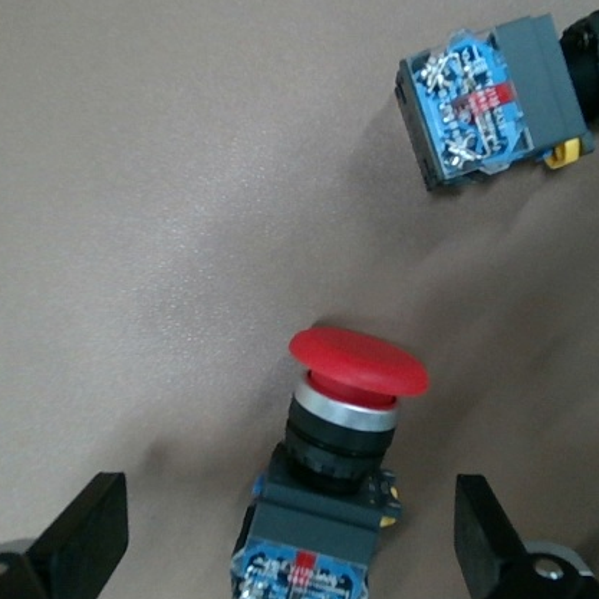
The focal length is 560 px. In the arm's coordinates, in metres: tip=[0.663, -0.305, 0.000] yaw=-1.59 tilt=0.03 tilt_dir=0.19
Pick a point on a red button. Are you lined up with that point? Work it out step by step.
Red button: pixel (345, 428)
Going straight down, the gripper lands at: (292, 486)
Gap right in the picture ≈ 0.016 m
Gap up in the picture ≈ 0.024 m
Picture right, in the arm's axes = (cos(yaw), sin(yaw)) = (cos(-1.59), sin(-1.59)) = (-0.019, -1.000)
Picture up, in the arm's axes = (-sin(yaw), cos(yaw)) = (1.000, -0.019)
Move = gap right × picture right + gap up × picture up = 0.016 × (-0.019, -1.000) + 0.024 × (1.000, -0.019) = (0.024, -0.016) m
Target = tip + move = (0.663, -0.305) + (0.024, -0.016) = (0.687, -0.321) m
Distance to move = √(0.024² + (-0.016)²) = 0.029 m
Lined up (within 0.02 m)? 0.029 ≥ 0.02, so no
